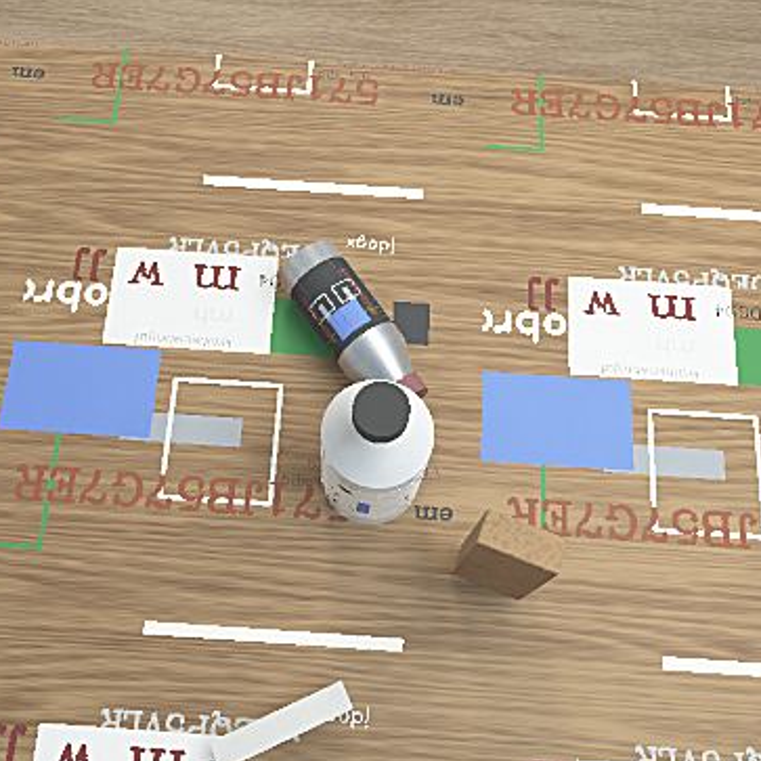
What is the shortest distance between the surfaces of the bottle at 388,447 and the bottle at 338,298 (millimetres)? 6
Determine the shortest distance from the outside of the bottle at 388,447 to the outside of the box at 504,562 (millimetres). 41
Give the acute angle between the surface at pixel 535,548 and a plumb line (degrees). 90
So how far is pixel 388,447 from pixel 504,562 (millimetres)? 90
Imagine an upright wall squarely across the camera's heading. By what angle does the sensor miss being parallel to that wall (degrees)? 69
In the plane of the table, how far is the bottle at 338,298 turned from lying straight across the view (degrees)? 55
